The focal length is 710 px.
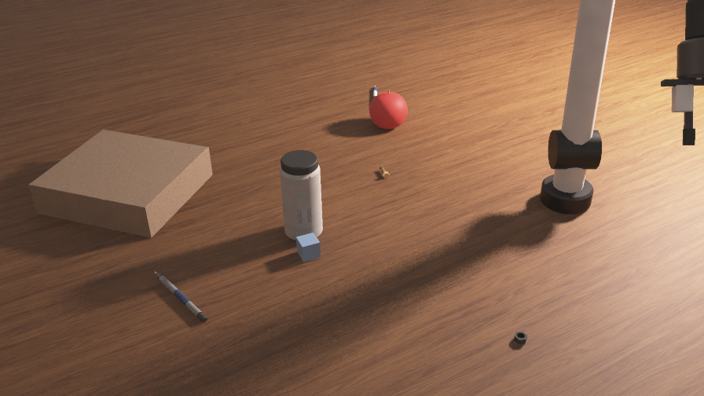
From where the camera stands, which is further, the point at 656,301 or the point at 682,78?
the point at 656,301

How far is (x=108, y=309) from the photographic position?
3.480ft

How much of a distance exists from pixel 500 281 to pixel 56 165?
81.1 centimetres

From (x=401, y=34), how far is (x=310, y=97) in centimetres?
47.1

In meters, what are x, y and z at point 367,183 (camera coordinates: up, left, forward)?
(0.027, -0.029, 1.346)

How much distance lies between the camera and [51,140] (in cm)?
150.8

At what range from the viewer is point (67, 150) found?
4.823ft

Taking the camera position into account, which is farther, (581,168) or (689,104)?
(581,168)

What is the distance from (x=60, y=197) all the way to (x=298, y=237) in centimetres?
42.9

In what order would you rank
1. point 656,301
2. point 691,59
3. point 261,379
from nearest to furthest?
point 691,59 → point 261,379 → point 656,301

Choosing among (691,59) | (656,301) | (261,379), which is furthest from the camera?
(656,301)

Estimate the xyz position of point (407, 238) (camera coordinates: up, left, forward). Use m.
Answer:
(-0.068, -0.093, 1.199)

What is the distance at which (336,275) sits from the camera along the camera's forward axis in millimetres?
1120

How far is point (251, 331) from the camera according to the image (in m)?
1.02

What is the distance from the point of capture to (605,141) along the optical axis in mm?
1467

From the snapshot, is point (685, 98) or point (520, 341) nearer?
point (685, 98)

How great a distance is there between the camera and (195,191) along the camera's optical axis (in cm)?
132.5

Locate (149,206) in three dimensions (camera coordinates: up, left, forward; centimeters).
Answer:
(-1.4, 33.7, 118.8)

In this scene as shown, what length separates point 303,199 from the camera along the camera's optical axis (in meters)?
1.14

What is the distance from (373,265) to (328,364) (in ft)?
0.72

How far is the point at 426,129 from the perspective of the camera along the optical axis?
1.52 meters

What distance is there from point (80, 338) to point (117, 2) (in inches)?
60.98

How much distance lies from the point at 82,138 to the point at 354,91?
61.6cm
